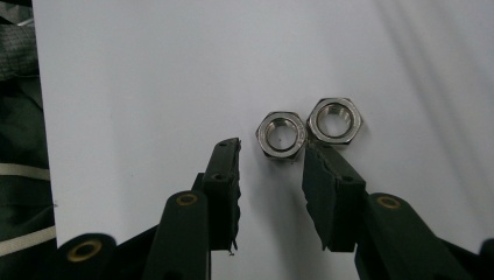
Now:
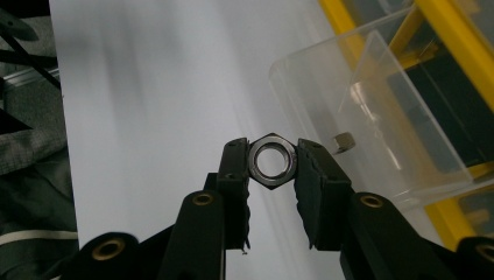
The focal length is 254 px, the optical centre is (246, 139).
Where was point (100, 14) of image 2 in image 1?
out of view
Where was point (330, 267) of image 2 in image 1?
out of view
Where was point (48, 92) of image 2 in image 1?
hidden
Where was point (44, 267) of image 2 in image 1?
[27, 215]
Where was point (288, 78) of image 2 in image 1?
out of view
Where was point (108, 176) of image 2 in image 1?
[102, 64]
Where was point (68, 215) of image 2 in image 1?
hidden
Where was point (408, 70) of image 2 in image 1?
out of view
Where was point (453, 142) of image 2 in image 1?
out of view
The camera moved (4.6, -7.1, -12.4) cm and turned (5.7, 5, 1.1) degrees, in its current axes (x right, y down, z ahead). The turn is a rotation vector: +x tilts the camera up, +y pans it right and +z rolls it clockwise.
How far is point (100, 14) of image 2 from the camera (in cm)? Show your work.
In image 1: out of view, so can't triangulate
Depth: about 35.3 cm
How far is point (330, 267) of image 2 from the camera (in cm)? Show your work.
In image 1: out of view, so can't triangulate
Depth: about 22.4 cm
